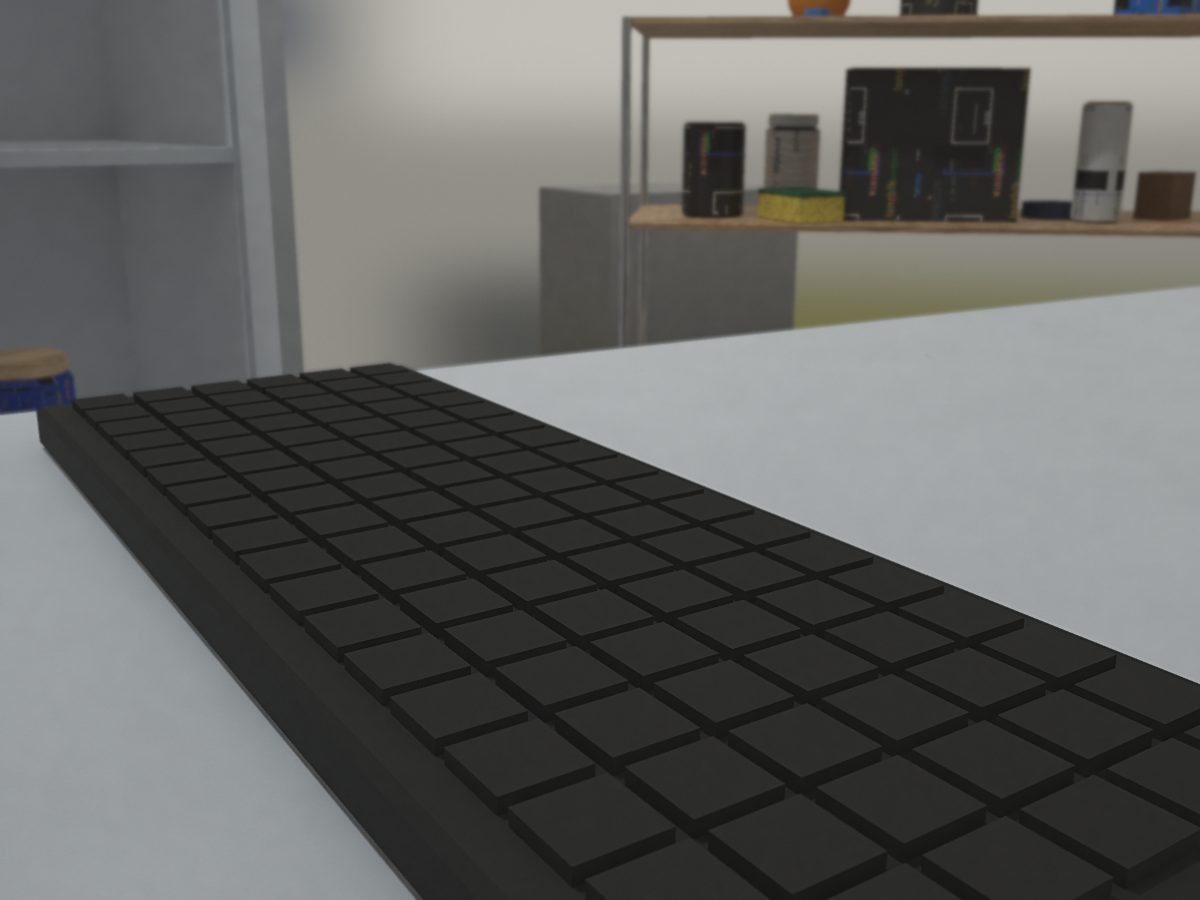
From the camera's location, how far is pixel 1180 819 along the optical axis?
0.16m

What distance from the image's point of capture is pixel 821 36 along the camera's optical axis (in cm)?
151.8

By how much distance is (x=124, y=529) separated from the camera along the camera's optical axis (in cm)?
30.2

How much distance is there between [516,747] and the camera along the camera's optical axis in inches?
6.99

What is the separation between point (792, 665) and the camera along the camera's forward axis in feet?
0.67

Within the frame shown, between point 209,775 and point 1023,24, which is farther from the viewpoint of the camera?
point 1023,24

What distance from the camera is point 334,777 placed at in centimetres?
19.2

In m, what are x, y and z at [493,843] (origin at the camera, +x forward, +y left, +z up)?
(0.159, 0.014, -0.052)

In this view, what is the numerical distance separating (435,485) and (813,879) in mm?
175

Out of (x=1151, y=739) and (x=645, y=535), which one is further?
(x=645, y=535)

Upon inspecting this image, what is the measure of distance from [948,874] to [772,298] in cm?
286.8

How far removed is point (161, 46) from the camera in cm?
114.8

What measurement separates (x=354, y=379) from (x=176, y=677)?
0.20 metres

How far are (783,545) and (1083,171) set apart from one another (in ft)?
4.14

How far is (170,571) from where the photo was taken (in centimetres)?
26.6

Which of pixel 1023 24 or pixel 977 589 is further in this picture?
pixel 1023 24

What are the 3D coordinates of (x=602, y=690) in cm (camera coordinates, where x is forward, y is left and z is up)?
(19.6, 0.0, -3.9)
